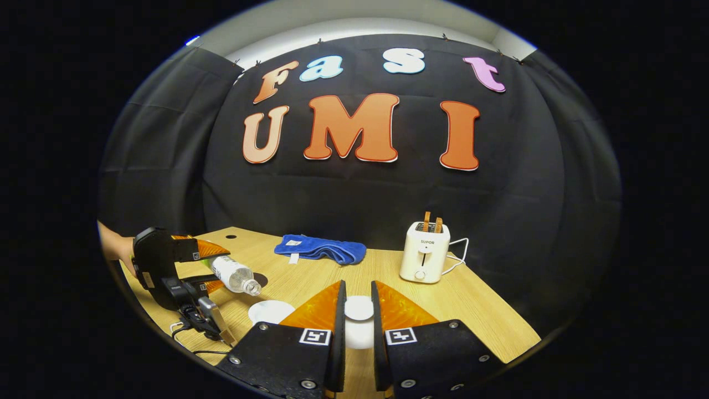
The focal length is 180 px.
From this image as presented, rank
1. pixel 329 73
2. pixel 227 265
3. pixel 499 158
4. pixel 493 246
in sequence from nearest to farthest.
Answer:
pixel 227 265 < pixel 499 158 < pixel 493 246 < pixel 329 73

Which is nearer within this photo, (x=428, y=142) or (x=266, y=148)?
(x=428, y=142)

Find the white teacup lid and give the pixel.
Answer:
(359, 308)

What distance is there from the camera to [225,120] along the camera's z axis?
752 millimetres

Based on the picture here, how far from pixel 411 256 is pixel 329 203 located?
15.47 inches

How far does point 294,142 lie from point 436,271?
733 mm

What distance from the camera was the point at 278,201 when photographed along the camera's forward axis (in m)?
0.732

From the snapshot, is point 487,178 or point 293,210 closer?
point 487,178

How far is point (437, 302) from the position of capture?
1.065 ft

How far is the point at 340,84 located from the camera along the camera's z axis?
589 mm

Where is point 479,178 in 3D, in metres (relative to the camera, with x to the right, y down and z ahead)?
(0.431, -0.102, 0.501)

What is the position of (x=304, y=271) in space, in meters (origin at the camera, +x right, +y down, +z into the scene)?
(-0.157, 0.234, 0.489)

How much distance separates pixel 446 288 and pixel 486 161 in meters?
0.486

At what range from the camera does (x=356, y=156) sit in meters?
0.620

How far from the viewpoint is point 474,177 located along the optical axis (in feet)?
1.669

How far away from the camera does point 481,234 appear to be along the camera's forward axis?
53.3 centimetres

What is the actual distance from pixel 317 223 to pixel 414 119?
59.3cm

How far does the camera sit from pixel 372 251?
2.243 ft
